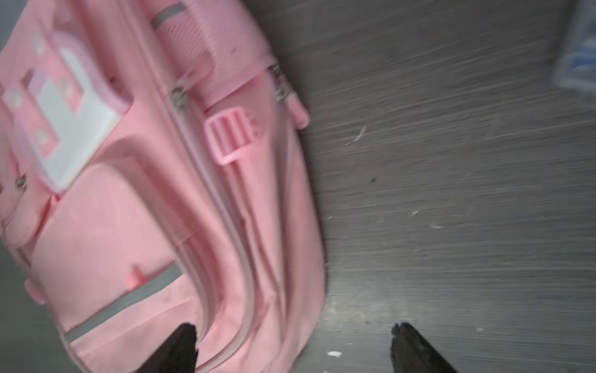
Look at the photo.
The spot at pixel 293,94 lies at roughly 21.1 centimeters from the camera.
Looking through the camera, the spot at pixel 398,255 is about 22.0 centimeters away.
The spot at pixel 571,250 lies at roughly 17.7 centimeters from the camera.
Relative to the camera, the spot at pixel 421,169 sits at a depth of 20.3 centimeters.
